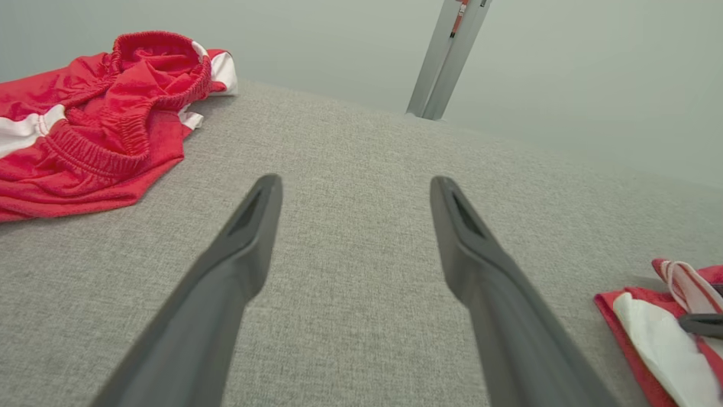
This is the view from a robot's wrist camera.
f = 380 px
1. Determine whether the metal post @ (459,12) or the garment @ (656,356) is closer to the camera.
Should be the garment.
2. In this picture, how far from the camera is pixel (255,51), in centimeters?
It's roughly 66.5 centimeters from the lens.
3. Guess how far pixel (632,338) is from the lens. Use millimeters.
Roughly 216 millimeters.
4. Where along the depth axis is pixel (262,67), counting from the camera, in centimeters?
Depth: 68.4 centimeters.
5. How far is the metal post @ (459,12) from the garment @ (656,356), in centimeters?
59.1 centimeters or so.
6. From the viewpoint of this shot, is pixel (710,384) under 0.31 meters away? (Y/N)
Y.
